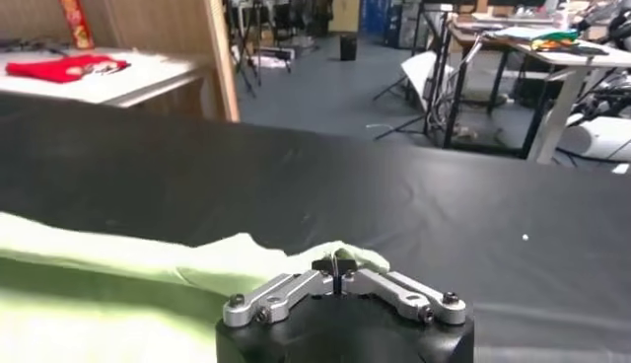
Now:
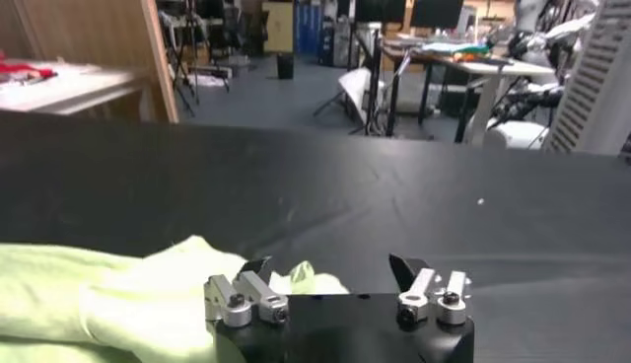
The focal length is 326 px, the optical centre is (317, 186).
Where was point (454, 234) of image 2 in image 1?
[486, 274]
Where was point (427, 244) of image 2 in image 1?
[453, 283]
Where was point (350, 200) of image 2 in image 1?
[379, 222]
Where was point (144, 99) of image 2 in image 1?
[205, 86]
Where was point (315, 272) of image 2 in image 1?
hidden
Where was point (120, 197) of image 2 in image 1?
[162, 200]
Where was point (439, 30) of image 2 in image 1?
[522, 8]
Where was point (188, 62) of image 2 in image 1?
[253, 43]
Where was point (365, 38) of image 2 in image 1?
[434, 19]
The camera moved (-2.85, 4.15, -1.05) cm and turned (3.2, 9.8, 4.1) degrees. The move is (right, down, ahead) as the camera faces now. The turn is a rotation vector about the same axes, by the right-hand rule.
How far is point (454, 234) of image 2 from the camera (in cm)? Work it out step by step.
In image 1: (486, 274)
Lens distortion: small
Without the rotation = (486, 274) rotated by (-3.2, -9.8, -4.1) degrees = (428, 277)
Shift in y = 277 − 234 = 43 px
Pixels from centre = 277 − 186 = 91 px
Depth = (focal length × move down − pixels from centre × move ahead) ÷ shift = (326 × 4.15 − 91 × (-1.05)) ÷ 43 = (1352.9 − (-95.55)) ÷ 43 = 1448.45 ÷ 43 = 33.7 cm
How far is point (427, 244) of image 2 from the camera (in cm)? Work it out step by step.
In image 1: (453, 283)
Lens distortion: small
Without the rotation = (453, 283) rotated by (-3.2, -9.8, -4.1) degrees = (400, 289)
Shift in y = 289 − 244 = 45 px
Pixels from centre = 289 − 186 = 103 px
Depth = (focal length × move down − pixels from centre × move ahead) ÷ shift = (326 × 4.15 − 103 × (-1.05)) ÷ 45 = (1352.9 − (-108.15)) ÷ 45 = 1461.05 ÷ 45 = 32.5 cm
